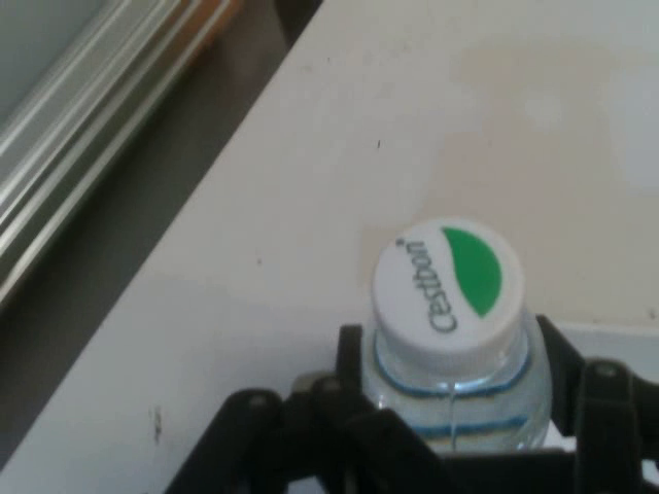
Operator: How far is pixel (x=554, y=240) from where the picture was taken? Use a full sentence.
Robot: Pixel (x=554, y=240) appears at a camera distance of 33.1 cm.
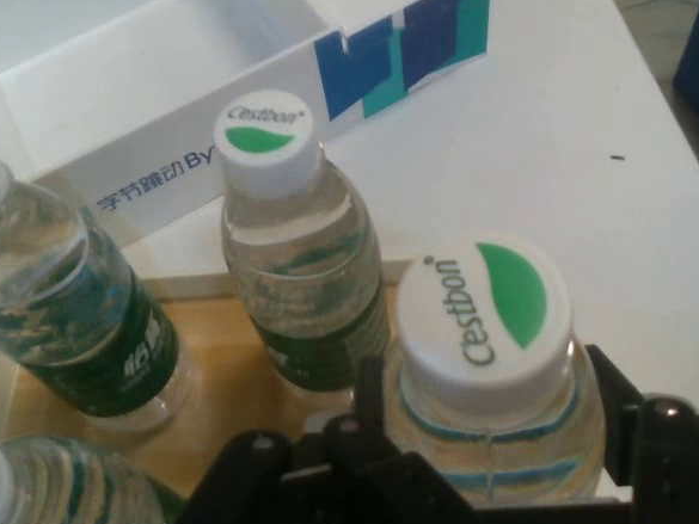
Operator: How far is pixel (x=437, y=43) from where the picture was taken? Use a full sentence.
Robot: Pixel (x=437, y=43) appears at a camera distance of 45.9 cm.
